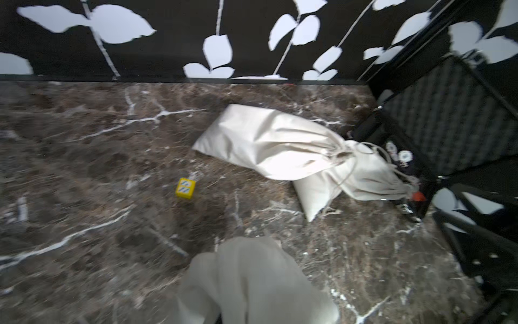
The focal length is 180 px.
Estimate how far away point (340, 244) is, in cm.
43.8
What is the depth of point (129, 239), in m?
0.32
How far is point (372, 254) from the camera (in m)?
0.45
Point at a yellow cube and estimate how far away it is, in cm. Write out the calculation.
Location: (185, 188)
Opposite edges: (182, 197), (188, 179)
Apparent size = sqrt((188 - 182)^2 + (197 - 179)^2) = 19 px
True size ≈ 3.5 cm
Depth = focal length * true size / apparent size = 180 * 3.5 / 19 = 33.2 cm
